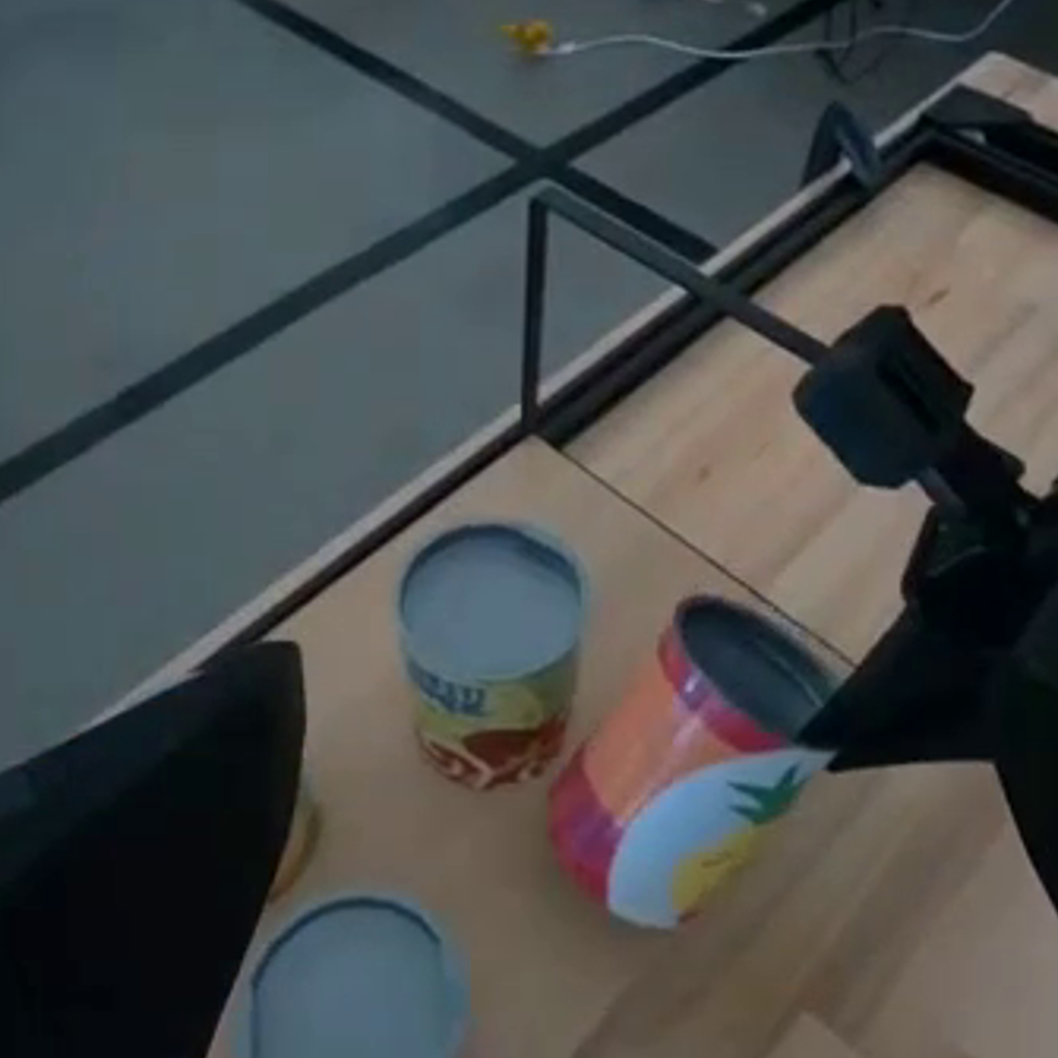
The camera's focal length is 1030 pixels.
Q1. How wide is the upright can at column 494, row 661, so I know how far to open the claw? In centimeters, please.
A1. 5.6 cm

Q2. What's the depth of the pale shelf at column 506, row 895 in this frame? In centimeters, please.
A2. It's about 35.9 cm away.

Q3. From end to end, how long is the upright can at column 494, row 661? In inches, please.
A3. 3.8 in.

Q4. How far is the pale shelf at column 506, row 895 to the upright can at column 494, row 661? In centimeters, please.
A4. Best guess: 9.1 cm.

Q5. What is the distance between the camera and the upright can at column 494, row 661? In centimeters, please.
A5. Roughly 33.1 cm from the viewpoint.

